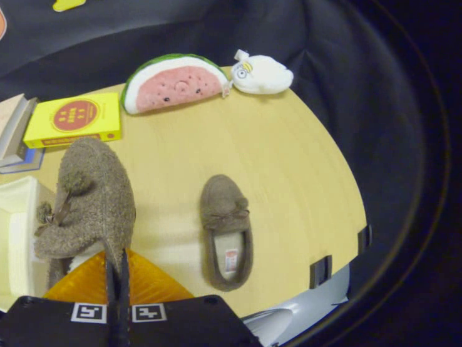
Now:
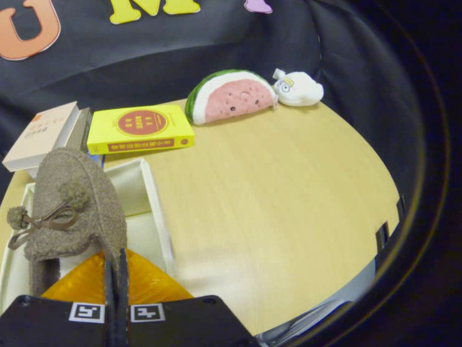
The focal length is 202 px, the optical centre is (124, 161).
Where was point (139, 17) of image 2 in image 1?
[84, 1]
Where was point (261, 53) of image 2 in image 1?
[230, 31]
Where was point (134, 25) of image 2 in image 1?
[79, 10]
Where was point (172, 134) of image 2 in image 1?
[98, 130]
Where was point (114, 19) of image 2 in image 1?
[57, 7]
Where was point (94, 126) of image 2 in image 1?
[33, 121]
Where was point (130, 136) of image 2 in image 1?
[60, 132]
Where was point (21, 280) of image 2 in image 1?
out of view
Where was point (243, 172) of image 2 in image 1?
[159, 171]
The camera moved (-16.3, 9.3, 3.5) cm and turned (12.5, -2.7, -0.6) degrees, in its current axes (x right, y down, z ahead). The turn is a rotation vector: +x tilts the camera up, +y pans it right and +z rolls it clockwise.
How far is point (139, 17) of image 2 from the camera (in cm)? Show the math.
In image 1: (84, 1)
Lens distortion: too large to triangulate
Depth by eye: about 55.3 cm
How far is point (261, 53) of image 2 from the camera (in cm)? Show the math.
In image 1: (230, 31)
Lens distortion: too large to triangulate
Depth by eye: about 62.1 cm
